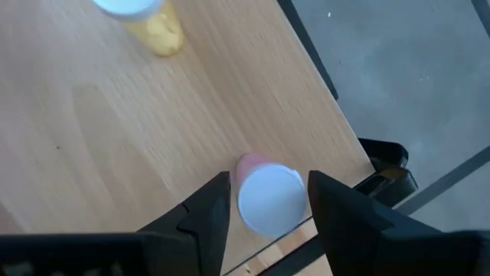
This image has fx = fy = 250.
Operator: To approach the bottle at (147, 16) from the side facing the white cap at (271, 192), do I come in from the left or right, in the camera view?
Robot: right
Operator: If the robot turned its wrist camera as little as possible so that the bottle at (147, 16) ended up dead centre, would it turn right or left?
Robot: left
